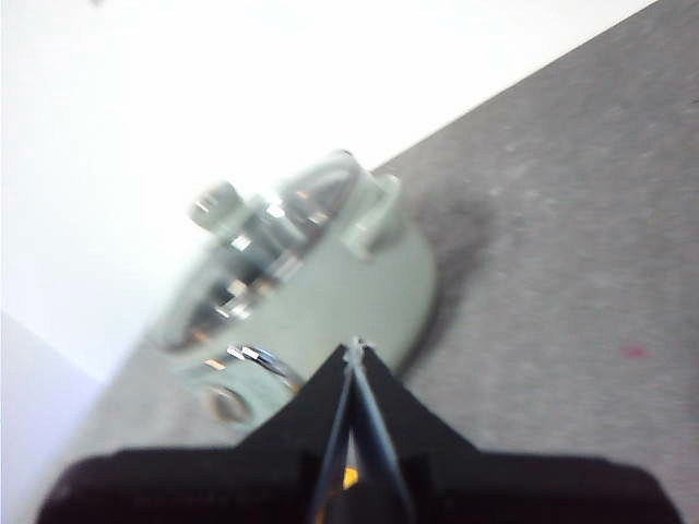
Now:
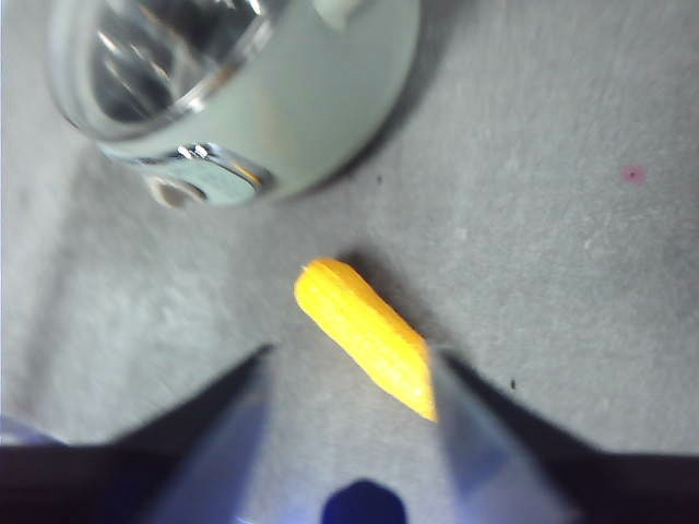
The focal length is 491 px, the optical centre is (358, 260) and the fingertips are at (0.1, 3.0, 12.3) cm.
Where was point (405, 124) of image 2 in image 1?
[430, 357]
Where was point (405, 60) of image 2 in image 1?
[424, 303]
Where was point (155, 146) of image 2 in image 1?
[211, 350]
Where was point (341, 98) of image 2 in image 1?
[365, 319]
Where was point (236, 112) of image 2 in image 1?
[276, 318]
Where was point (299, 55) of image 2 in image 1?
[327, 278]
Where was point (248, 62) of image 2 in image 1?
[283, 281]
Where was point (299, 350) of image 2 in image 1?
out of view
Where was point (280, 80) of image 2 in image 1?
[310, 296]
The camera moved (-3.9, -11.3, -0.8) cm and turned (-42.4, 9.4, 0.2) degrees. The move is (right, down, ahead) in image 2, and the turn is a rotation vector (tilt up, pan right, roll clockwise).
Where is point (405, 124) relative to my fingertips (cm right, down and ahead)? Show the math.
Match in image 1: (430, 357)
Lens distortion: small
With the camera's turn undone = (430, 357) rotated by (42.4, -9.4, -0.2) degrees = (349, -38)
Parallax in y = -38 - 124 = -162 px
Pixels from centre = -38 - 260 = -298 px
Depth = (focal length · move down - pixels from centre · move ahead) / parallax = (491 · (-11.3) - (-298) · (-0.8)) / (-162) = (-5548.3 - 238.4) / (-162) = -5786.7 / (-162) = 35.7 cm
Right of the camera = (x - centre x) · depth / focal length = (405 - 358) · 35.7 / 491 = 3.4 cm
Down from the camera = (y - centre y) · depth / focal length = (124 - 260) · 35.7 / 491 = -9.9 cm
From the fingertips = (right, down, depth) - fingertips = (3.4, -9.9, 35.7) - (0.1, 3.0, 12.3) = (3.3, -12.9, 23.4) cm
Between the fingers? no
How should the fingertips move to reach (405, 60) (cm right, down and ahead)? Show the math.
Match in image 1: (424, 303)
Lens distortion: small
With the camera's turn undone = (424, 303) rotated by (42.4, -9.4, -0.2) degrees = (345, -115)
Parallax in y = -115 - 60 = -175 px
Pixels from centre = -115 - 260 = -375 px
Depth = (focal length · move down - pixels from centre · move ahead) / parallax = (491 · (-11.3) - (-375) · (-0.8)) / (-175) = (-5548.3 - 300) / (-175) = -5848.3 / (-175) = 33.4 cm
Right of the camera = (x - centre x) · depth / focal length = (405 - 358) · 33.4 / 491 = 3.2 cm
Down from the camera = (y - centre y) · depth / focal length = (60 - 260) · 33.4 / 491 = -13.6 cm
From the fingertips = (right, down, depth) - fingertips = (3.2, -13.6, 33.4) - (0.1, 3.0, 12.3) = (3.1, -16.6, 21.1) cm
Between the fingers? no
